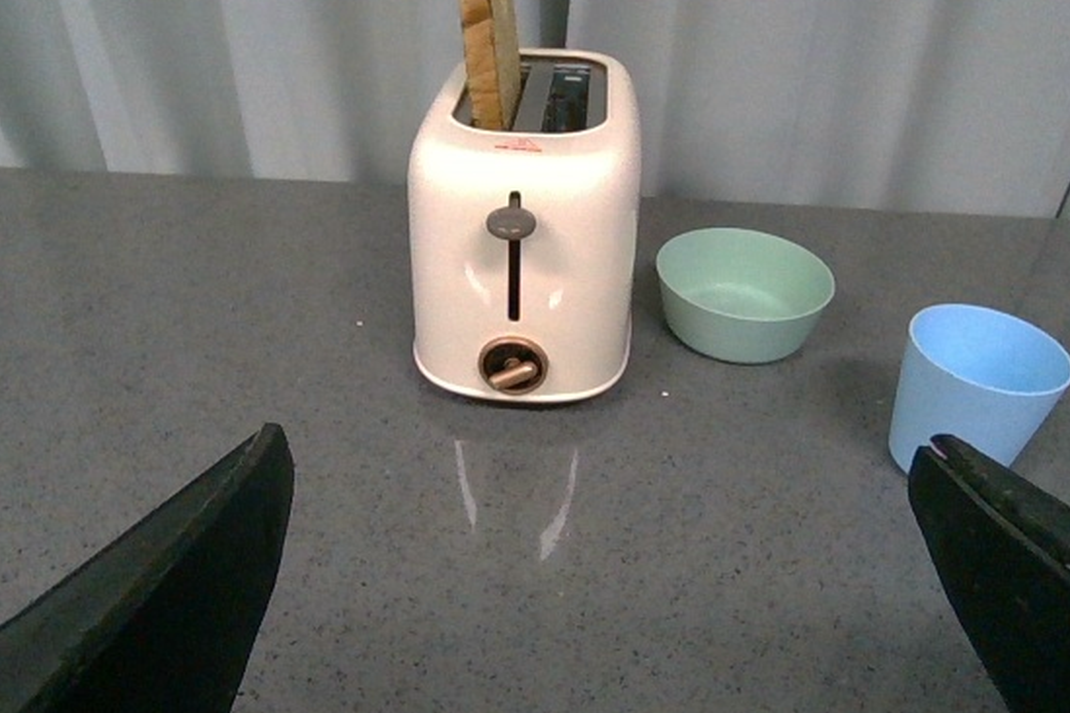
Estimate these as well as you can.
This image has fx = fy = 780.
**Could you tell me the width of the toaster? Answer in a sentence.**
To grasp the toaster, the gripper must open about 0.119 metres.

